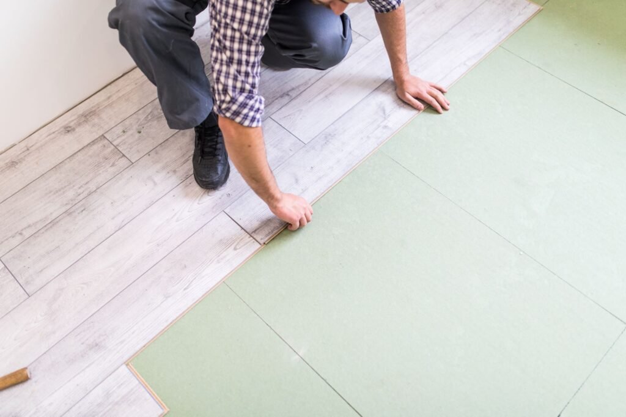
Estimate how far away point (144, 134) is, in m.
1.518
